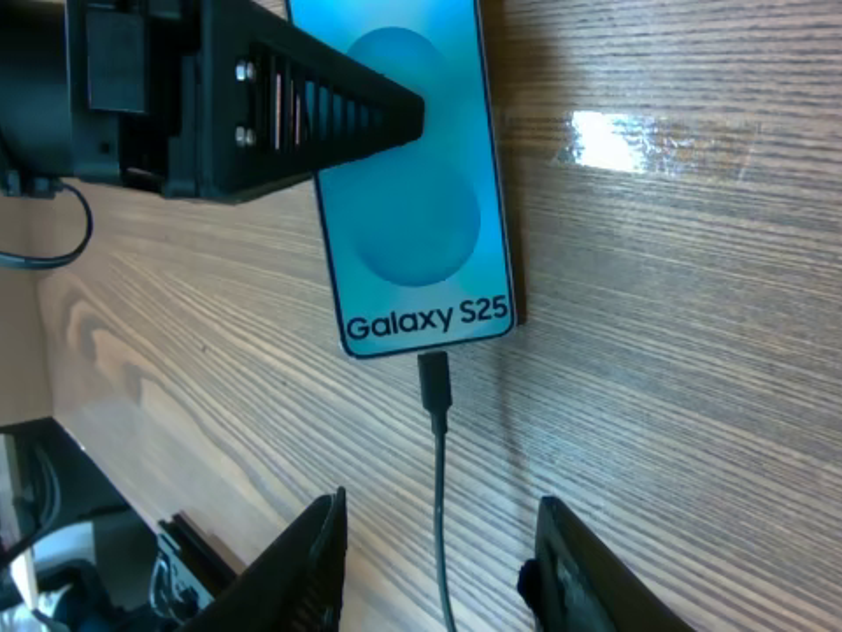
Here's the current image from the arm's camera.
The gripper's remaining advance to be level with the phone near (413, 213) is 6 inches.
The phone near (413, 213) lies to the gripper's left.
